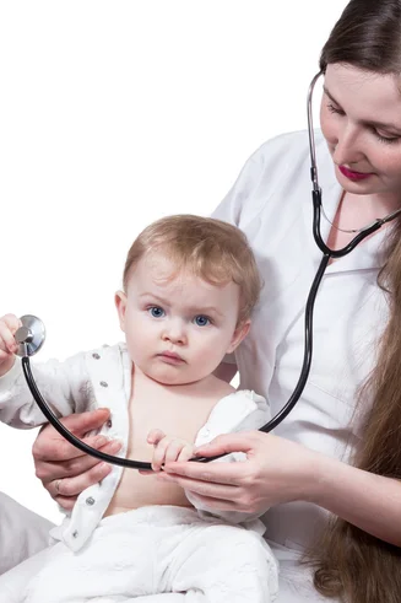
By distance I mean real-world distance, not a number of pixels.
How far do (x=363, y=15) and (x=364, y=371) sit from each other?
0.60 m

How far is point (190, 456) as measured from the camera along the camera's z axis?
205 cm

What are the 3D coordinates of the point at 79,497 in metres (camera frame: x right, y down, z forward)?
(-0.20, 0.32, 2.20)

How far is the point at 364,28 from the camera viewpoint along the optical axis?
214 cm

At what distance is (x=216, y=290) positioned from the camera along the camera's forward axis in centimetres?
222

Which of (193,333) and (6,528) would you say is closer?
(193,333)

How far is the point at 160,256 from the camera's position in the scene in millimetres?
2218

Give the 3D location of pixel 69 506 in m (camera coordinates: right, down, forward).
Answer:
(-0.22, 0.35, 2.26)

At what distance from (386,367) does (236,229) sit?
38 cm

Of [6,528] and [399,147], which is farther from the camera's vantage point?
[6,528]

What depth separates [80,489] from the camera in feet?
7.32

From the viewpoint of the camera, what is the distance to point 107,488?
2.21 metres

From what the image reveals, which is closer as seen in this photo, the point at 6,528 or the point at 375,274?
the point at 375,274

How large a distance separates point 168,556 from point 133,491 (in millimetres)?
135

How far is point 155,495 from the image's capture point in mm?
2225

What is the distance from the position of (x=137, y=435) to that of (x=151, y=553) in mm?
214

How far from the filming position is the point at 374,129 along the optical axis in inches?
83.6

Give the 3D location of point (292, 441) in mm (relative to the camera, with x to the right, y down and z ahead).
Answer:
(157, 239, 2267)

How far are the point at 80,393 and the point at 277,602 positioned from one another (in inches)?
19.6

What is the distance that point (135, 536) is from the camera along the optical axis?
2153mm

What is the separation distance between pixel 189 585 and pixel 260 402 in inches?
13.9
